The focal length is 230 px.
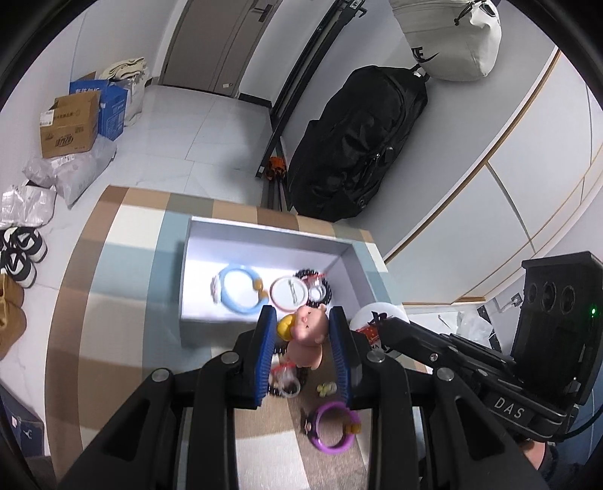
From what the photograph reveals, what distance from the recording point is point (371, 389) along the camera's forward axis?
66 mm

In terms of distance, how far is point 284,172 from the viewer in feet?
3.712

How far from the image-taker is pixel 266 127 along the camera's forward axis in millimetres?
1654

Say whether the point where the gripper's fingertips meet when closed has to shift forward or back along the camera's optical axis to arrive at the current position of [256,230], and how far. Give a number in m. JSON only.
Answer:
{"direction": "forward", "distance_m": 0.089}

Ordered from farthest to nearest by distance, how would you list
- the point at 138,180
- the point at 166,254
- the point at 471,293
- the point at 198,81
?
the point at 198,81, the point at 471,293, the point at 138,180, the point at 166,254

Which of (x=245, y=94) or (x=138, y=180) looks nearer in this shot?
(x=138, y=180)

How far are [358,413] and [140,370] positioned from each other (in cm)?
21.4

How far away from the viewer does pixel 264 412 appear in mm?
167

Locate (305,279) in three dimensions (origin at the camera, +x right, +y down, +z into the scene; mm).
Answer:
(6, 27, 276)

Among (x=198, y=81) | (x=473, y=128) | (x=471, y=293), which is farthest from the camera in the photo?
(x=198, y=81)

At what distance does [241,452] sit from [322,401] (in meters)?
0.094

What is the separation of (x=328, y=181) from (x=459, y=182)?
11.51 inches

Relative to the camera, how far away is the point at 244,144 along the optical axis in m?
1.326

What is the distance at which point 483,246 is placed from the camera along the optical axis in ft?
1.944

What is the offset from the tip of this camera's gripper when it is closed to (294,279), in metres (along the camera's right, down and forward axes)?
(-0.008, -0.009, 0.133)

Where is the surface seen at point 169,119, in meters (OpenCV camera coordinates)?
(-0.882, -0.922, 1.170)

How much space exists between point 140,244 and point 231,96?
2.378 m

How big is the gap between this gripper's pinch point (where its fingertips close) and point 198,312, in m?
0.118

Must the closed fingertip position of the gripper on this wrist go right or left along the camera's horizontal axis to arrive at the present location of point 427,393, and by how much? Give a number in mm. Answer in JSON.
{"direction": "right", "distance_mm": 44}

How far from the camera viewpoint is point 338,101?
476 millimetres

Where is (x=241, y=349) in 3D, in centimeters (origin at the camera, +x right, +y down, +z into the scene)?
(-2.4, 3.7, 8.6)

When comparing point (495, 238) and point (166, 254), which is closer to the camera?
point (166, 254)

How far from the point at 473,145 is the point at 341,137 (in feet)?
0.908

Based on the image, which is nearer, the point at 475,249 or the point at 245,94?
the point at 475,249

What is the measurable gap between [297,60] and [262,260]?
7.049 ft

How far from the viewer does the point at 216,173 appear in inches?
40.43

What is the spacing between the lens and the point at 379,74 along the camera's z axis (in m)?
0.372
